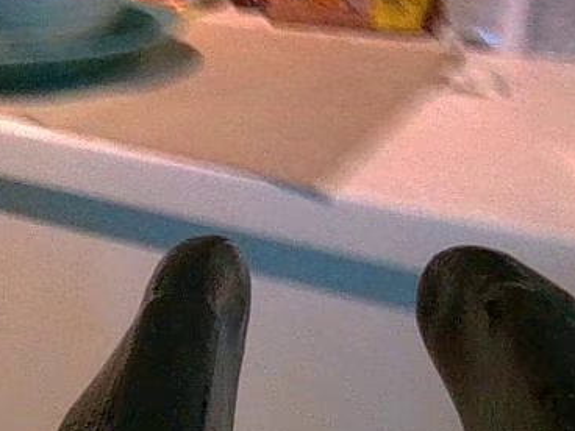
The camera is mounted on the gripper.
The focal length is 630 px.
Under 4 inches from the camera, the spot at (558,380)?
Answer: Yes
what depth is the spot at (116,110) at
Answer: 427 millimeters
